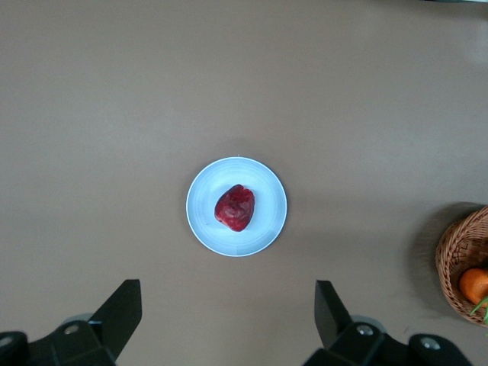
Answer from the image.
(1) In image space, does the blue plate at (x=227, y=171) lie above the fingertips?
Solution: Yes
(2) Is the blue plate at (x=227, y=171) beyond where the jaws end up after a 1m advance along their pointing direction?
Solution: No
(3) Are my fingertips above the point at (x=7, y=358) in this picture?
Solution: Yes
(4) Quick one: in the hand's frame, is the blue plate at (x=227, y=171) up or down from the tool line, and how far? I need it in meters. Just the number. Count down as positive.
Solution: -0.053
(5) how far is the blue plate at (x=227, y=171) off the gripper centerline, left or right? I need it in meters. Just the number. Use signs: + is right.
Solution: -0.028
